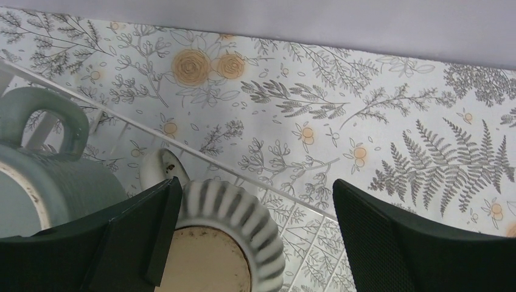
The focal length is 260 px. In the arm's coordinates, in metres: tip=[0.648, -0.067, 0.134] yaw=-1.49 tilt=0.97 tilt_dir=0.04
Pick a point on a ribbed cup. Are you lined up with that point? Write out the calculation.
Ribbed cup: pixel (244, 212)
Going straight down, the gripper lands at: (250, 177)
Error right in the picture ≈ -0.006 m
Error up in the picture ≈ -0.019 m
Picture right, in the arm's axes = (cos(yaw), sin(yaw)) = (cos(-1.49), sin(-1.49)) = (0.081, -0.997)
Picture up, in the arm's axes = (-sin(yaw), cos(yaw)) = (0.997, 0.081)
Move = error right × picture right + error up × picture up = -0.006 × (0.081, -0.997) + (-0.019) × (0.997, 0.081) = (-0.019, 0.004) m
Goal = tip + move = (0.648, -0.067) + (-0.019, 0.004) = (0.629, -0.063) m
Distance to move = √((-0.019)² + 0.004²) = 0.019 m
Lined up (within 0.02 m)? 0.019 < 0.02, so yes
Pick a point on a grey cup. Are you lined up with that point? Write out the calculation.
Grey cup: pixel (42, 176)
Going straight down, the gripper lands at: (250, 177)
Error right in the picture ≈ -0.110 m
Error up in the picture ≈ 0.003 m
Picture right, in the arm's axes = (cos(yaw), sin(yaw)) = (cos(-1.49), sin(-1.49)) = (0.081, -0.997)
Picture up, in the arm's axes = (-sin(yaw), cos(yaw)) = (0.997, 0.081)
Move = error right × picture right + error up × picture up = -0.110 × (0.081, -0.997) + 0.003 × (0.997, 0.081) = (-0.006, 0.110) m
Goal = tip + move = (0.648, -0.067) + (-0.006, 0.110) = (0.642, 0.043) m
Distance to move = √((-0.006)² + 0.110²) = 0.110 m
Lined up (within 0.02 m)? 0.110 ≥ 0.02, so no
